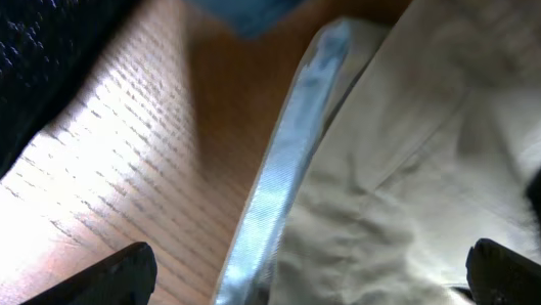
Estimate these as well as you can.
what correction lines the end effector up with the khaki cloth seen at (501, 70)? horizontal and vertical
a) left by 4 in / down by 1 in
b) right by 4 in / down by 1 in
c) left by 4 in / up by 1 in
d) right by 4 in / up by 1 in
Answer:
d
How far is it, along the gripper's heading, from the fingertips to the khaki cloth seen at (501, 70)?
a) 4 in
b) 2 in
c) 1 in
d) 6 in
Answer:
a
